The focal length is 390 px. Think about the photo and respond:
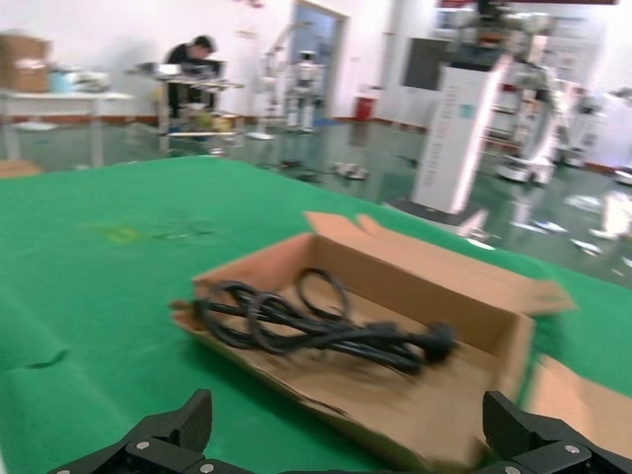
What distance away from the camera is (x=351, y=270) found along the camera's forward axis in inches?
17.75

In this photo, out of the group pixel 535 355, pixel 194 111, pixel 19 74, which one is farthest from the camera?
pixel 194 111

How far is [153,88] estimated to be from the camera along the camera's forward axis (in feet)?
15.704

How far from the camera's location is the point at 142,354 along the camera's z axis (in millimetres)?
318

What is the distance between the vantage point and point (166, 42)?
4703 millimetres

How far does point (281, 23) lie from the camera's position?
19.322 ft

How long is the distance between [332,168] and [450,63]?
2357 millimetres

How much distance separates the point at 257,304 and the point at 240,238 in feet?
0.889

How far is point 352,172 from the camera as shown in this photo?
4.335m

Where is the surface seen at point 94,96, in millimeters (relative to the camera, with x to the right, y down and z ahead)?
(-1552, -993, 2656)

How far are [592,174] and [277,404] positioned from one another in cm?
752.7

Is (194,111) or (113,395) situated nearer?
(113,395)

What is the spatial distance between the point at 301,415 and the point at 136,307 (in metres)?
0.200

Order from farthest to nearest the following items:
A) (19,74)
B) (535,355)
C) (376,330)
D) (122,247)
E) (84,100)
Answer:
(84,100)
(19,74)
(122,247)
(535,355)
(376,330)

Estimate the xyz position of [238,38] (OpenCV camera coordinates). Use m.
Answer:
(-1.125, -2.845, 5.426)

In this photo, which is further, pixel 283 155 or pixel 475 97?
pixel 283 155

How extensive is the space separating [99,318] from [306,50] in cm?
672.0

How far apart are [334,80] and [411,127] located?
1651 mm

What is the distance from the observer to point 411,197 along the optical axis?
8.709 feet

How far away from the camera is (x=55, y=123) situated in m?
4.446

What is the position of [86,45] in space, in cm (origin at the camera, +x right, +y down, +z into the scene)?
(-246.9, -206.3, 407.5)

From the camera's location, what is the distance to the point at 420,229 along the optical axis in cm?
67.9

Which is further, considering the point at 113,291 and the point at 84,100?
the point at 84,100
